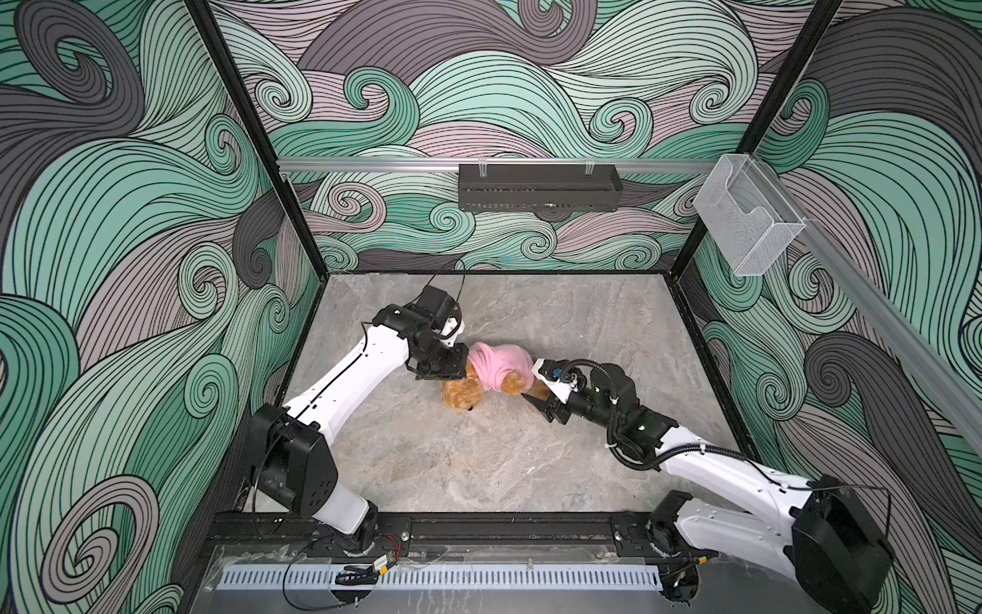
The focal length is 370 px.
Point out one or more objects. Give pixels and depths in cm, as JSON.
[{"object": "back aluminium rail", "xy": [282, 164], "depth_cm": 96.3}, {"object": "white slotted cable duct", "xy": [645, 576], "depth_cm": 70.8}]
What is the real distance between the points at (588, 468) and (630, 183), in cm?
75.2
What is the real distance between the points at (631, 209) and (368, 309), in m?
0.845
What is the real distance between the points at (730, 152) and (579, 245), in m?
0.454
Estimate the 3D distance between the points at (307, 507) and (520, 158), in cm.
87.4
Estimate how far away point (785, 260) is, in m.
0.834
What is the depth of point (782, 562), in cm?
46.7
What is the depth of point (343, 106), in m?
0.875
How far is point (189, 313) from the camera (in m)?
0.716
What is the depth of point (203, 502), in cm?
74.7
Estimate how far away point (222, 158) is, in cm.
80.5
